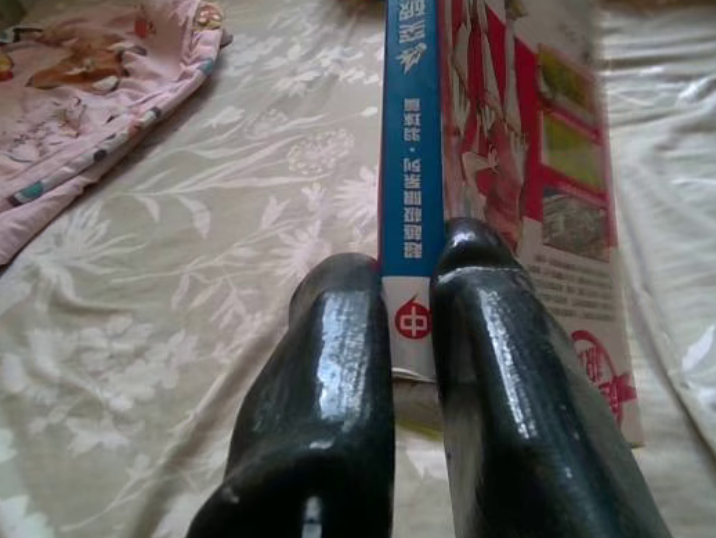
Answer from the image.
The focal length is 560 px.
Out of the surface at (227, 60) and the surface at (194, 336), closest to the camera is the surface at (194, 336).
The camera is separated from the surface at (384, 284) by 8.5 centimeters.
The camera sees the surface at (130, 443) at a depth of 47.2 centimeters.
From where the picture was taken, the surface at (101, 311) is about 58.7 centimeters away.
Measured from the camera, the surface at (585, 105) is 20.9 centimeters away.
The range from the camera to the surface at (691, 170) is 53.3 centimeters.
